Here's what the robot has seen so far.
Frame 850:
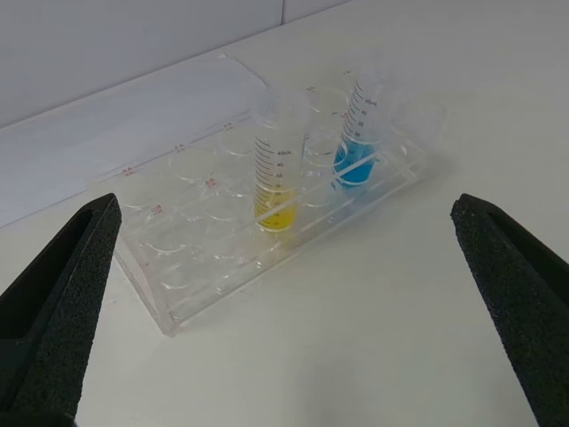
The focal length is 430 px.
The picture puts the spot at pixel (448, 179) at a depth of 15.1 in.
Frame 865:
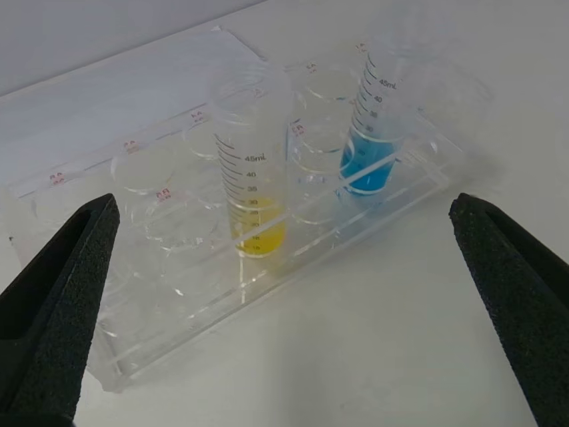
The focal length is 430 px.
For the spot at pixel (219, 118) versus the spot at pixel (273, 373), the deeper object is the spot at pixel (273, 373).
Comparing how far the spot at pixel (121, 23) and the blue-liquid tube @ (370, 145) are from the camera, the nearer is the blue-liquid tube @ (370, 145).
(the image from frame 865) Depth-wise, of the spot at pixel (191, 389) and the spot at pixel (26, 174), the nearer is the spot at pixel (191, 389).
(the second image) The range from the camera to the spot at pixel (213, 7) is 15.6 in.
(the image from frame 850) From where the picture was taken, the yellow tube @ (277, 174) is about 9.7 in away.
